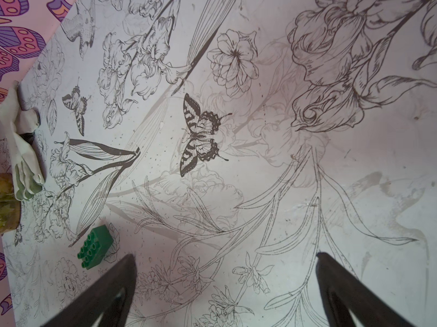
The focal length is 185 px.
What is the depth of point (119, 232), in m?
0.286
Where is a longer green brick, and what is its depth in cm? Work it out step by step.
Pixel: (95, 246)
Edge pixels: (85, 241), (106, 253)
Span in the image = sqrt((106 - 85)^2 + (253 - 241)^2) = 24 px
Physical span: about 3.6 cm
Distance from the camera = focal length * physical span / span in the image = 185 * 3.6 / 24 = 27.8 cm
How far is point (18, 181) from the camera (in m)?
0.435
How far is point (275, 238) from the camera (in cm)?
17.7
